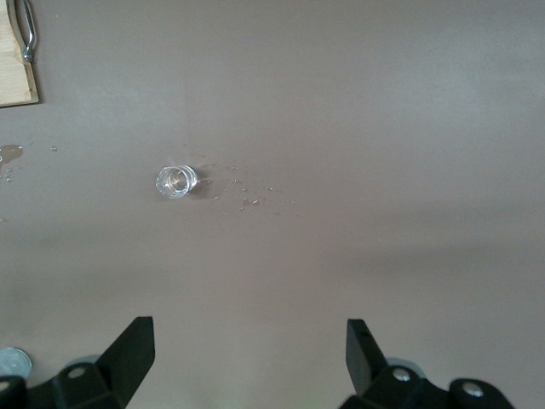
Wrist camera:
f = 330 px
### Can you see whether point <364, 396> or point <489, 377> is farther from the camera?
point <489, 377>

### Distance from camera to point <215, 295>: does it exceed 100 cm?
nope

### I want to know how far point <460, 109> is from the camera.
52.8 cm

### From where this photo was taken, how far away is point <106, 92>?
53.2 cm

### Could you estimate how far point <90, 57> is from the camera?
52.2 cm

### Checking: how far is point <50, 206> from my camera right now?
57.1 cm

